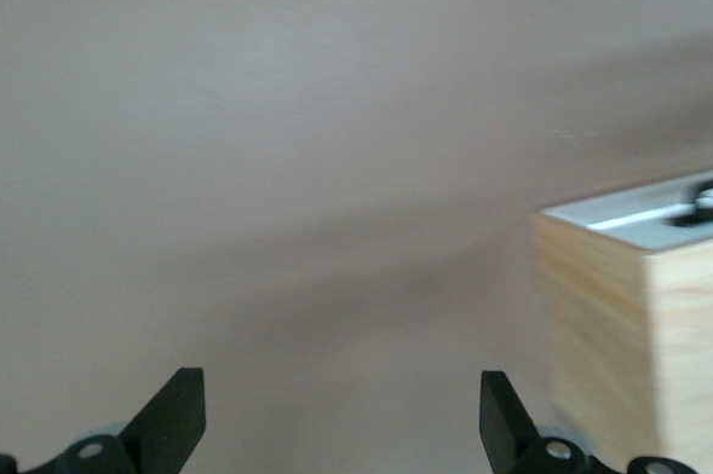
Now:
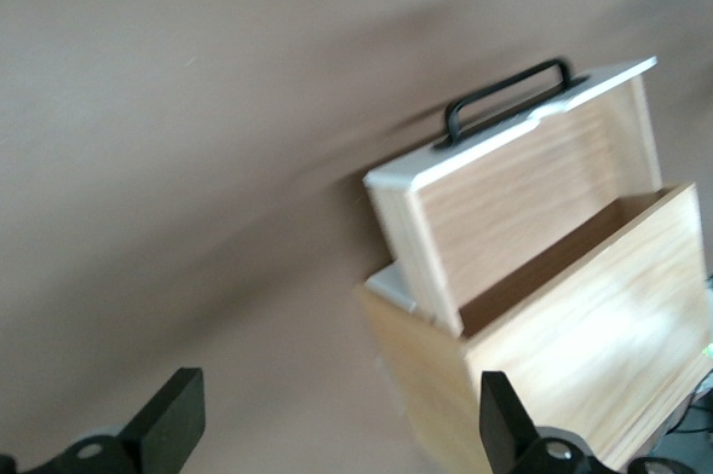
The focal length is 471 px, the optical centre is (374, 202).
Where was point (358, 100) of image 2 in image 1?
[578, 30]
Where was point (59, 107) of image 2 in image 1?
out of view
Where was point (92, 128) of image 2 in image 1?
[349, 4]
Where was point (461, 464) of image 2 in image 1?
[604, 414]
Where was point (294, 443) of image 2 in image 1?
[437, 342]
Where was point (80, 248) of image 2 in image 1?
[316, 101]
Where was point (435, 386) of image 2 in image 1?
[597, 313]
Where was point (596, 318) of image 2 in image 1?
out of view
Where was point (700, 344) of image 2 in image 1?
out of view
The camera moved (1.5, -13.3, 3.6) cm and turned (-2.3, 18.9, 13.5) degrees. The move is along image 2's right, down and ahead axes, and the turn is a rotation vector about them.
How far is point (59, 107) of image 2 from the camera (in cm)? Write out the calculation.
Match in image 1: out of view, so can't triangulate
Depth: about 39.3 cm
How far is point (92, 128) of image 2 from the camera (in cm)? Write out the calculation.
Match in image 1: (349, 4)
Lens distortion: small
Without the rotation = (349, 4) rotated by (2.3, -18.9, -13.5) degrees = (128, -6)
Disparity in y = -6 - 128 = -134 px
Pixels from centre = -6 - 202 = -208 px
Depth = (focal length * move down - pixels from centre * move ahead) / disparity = (471 * (-13.3) - (-208) * 3.6) / (-134) = (-6264.3 - (-748.8)) / (-134) = -5515.5 / (-134) = 41.2 cm
